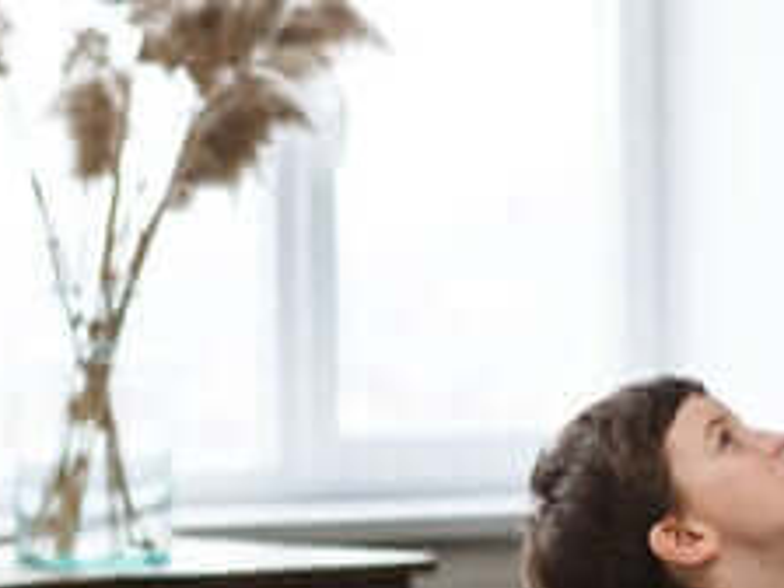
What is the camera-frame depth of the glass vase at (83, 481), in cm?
370.3
